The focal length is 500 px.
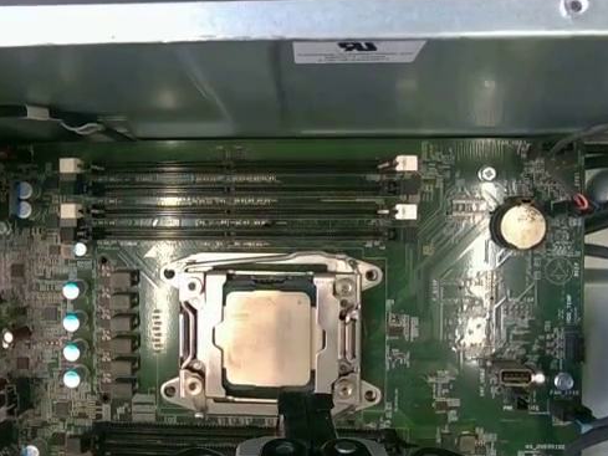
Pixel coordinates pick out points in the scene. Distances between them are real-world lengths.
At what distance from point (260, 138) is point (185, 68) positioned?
0.098 m

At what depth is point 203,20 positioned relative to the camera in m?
0.080

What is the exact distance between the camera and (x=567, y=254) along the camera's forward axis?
0.231 m

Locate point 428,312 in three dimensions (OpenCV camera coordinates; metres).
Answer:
(0.057, 0.039, 0.231)

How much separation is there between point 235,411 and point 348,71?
0.165 meters

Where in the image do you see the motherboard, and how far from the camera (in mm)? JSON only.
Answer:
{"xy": [451, 295], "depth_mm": 231}

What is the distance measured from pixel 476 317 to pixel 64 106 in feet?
0.647

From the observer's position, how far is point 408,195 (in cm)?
21.6

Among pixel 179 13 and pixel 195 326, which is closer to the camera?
pixel 179 13

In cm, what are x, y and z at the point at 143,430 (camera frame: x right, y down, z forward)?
(-7.6, 9.6, 22.9)

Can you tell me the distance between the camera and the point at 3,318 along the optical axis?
229mm

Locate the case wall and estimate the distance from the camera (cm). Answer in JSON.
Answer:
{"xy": [251, 77], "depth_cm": 14.0}

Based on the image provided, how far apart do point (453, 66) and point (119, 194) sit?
15.9 centimetres

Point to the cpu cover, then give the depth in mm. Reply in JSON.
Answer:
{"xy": [350, 332], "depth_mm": 224}

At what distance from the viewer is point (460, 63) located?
130mm

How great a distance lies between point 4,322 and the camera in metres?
0.229

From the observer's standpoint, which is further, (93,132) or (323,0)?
(93,132)

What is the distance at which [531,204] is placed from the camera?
224 millimetres

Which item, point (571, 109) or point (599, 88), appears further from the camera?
point (571, 109)

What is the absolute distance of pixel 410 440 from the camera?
0.232 m
